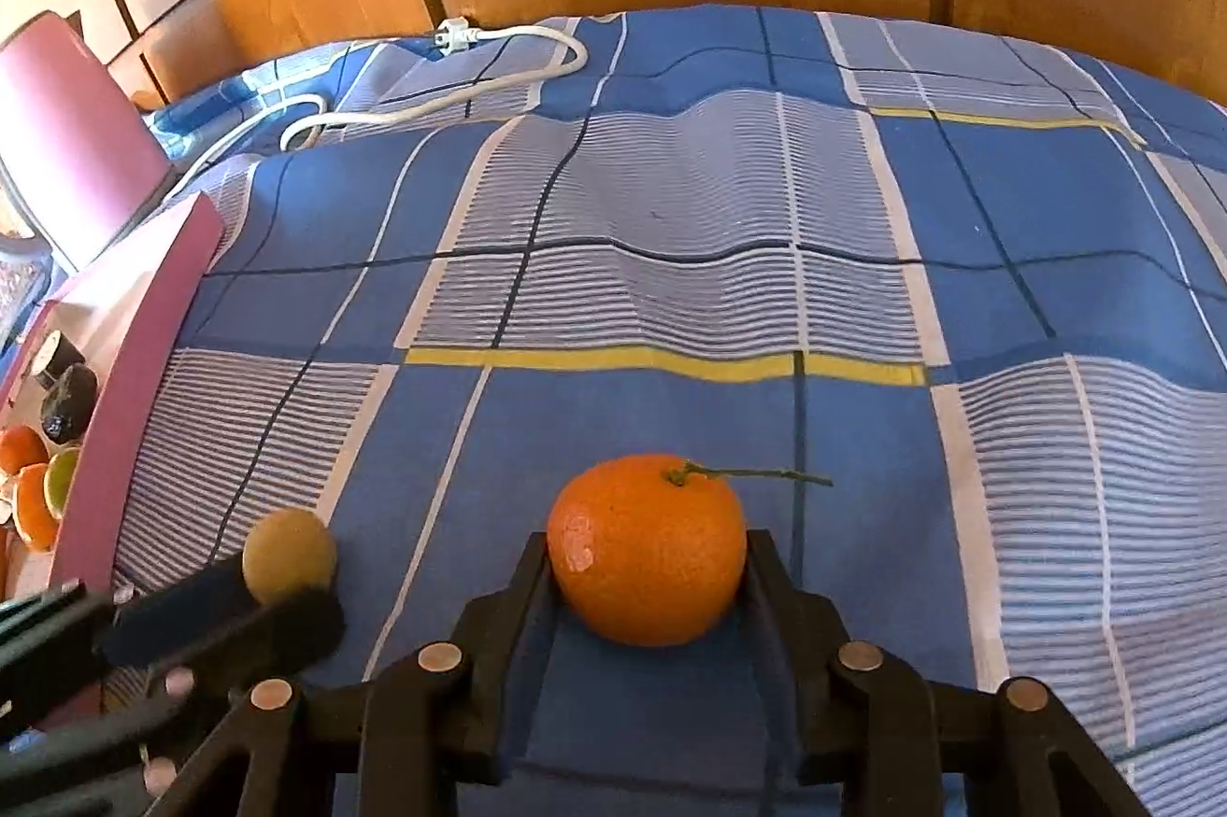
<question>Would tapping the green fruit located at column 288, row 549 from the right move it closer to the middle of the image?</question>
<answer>no</answer>
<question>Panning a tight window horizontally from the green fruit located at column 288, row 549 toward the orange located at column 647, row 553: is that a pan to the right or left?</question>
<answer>right</answer>
